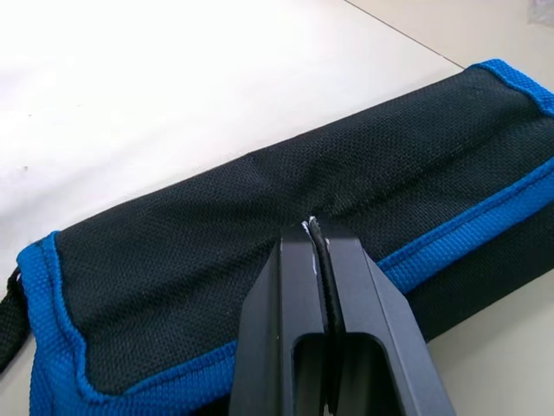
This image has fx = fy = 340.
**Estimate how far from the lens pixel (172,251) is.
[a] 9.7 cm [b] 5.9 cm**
a

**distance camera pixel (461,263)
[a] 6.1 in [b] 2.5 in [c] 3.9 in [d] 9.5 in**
c

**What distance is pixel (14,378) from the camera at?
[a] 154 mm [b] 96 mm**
b

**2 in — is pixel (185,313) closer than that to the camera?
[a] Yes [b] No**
b

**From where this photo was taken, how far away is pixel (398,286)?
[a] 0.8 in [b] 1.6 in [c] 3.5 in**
c

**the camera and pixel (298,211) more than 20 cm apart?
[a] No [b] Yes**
a

